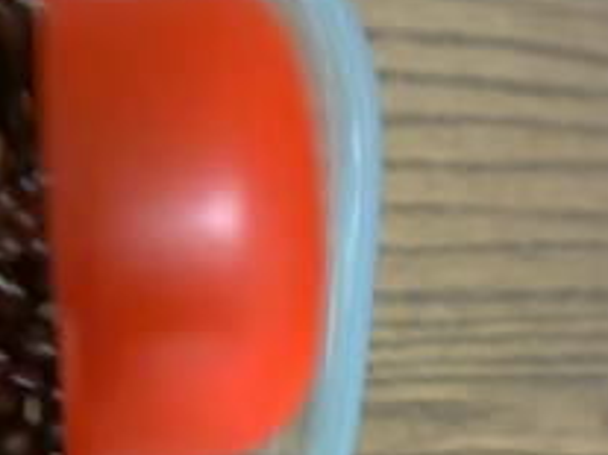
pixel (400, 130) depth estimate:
22.6 centimetres
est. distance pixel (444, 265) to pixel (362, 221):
2.7 centimetres
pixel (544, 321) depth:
25.4 centimetres
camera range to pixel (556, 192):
25.0 centimetres
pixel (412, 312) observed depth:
23.4 centimetres
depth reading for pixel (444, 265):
23.7 centimetres
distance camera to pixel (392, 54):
22.2 centimetres
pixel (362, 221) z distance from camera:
22.3 centimetres
